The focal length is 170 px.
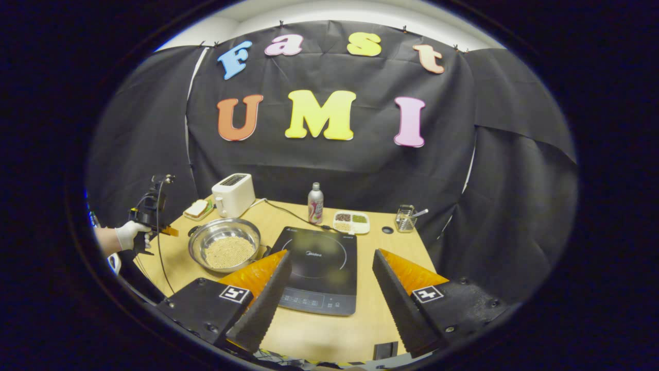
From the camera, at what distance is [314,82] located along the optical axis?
71.5 cm

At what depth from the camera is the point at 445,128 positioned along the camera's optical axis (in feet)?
2.27

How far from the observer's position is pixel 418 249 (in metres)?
0.52

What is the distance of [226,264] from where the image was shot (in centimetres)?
38.0

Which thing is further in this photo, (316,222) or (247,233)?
(316,222)

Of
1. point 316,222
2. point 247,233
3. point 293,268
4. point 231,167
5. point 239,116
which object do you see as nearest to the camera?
point 293,268

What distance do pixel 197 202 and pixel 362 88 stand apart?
3.610 feet

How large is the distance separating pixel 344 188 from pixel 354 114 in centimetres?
44.8

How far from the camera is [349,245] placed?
1.660ft

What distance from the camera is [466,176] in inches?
29.57

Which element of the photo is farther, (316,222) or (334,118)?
(334,118)

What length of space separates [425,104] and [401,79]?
208 millimetres

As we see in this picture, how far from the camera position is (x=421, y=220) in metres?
0.90

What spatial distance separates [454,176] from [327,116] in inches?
32.04

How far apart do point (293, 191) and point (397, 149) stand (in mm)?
618

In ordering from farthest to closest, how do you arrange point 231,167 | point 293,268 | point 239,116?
1. point 231,167
2. point 239,116
3. point 293,268

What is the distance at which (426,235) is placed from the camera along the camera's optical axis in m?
0.93

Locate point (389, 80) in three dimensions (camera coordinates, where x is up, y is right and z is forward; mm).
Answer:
(667, 322, 661)

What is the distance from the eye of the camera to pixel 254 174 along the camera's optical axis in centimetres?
89.9

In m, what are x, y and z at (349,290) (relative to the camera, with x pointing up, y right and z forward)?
(-0.281, 0.048, 0.331)

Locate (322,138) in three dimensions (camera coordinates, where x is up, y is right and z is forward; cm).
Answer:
(29.2, -4.2, 81.2)

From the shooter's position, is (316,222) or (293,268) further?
(316,222)

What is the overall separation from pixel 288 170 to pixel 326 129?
32.3 cm
